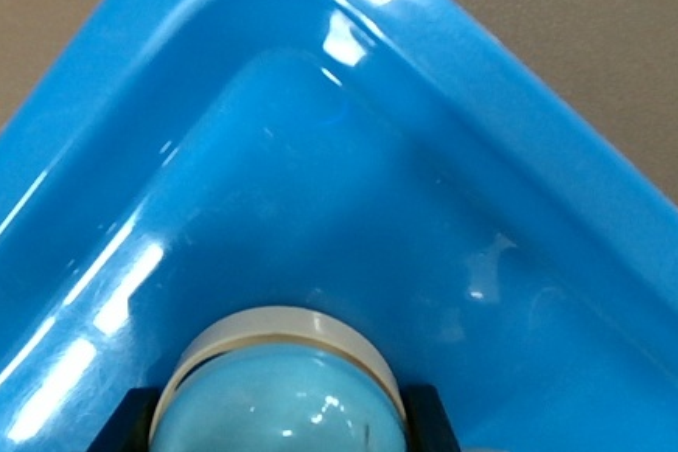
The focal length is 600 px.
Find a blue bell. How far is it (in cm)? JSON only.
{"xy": [282, 432], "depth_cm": 11.3}
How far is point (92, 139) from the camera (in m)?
0.117
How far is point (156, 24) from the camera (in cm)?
11.1
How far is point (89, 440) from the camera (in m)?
0.158
